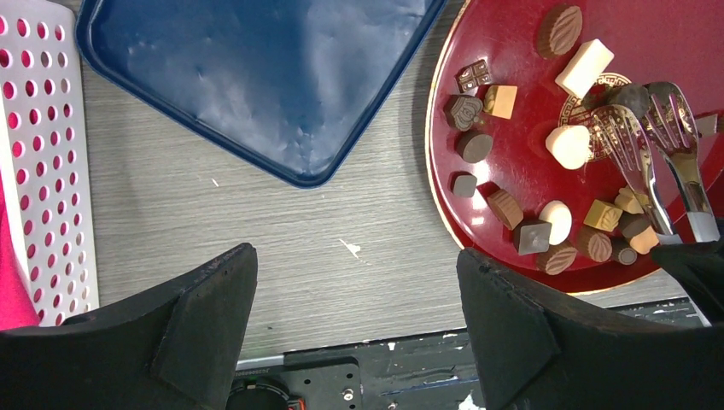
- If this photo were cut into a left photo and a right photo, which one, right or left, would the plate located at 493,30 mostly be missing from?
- left
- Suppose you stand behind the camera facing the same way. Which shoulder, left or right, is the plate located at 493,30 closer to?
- right
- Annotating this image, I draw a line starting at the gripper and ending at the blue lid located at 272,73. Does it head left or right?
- left
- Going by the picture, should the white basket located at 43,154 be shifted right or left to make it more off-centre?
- left
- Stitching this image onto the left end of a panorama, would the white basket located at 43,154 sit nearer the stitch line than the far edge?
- no
